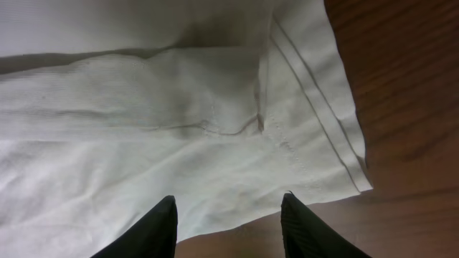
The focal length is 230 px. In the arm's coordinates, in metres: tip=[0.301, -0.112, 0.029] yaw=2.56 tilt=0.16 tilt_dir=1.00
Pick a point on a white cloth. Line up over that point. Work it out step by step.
White cloth: at (209, 137)
Where the gripper would land: (227, 148)
Offset right in the image ≈ -0.010 m
Offset up in the image ≈ 0.009 m
Image right, in the arm's axes = (cos(yaw), sin(yaw)) = (cos(2.56), sin(2.56)) = (-0.836, 0.549)
Image up, in the arm's axes = (-sin(yaw), cos(yaw)) = (-0.549, -0.836)
Move = offset right × image right + offset up × image up = -0.010 × (-0.836, 0.549) + 0.009 × (-0.549, -0.836) = (0.003, -0.013) m
New position = tip + move = (0.301, -0.112) + (0.003, -0.013) = (0.304, -0.125) m
Distance to move = √(0.003² + (-0.013)²) = 0.013 m
Lined up before the move (within 0.02 m)? 0.013 < 0.02, so yes
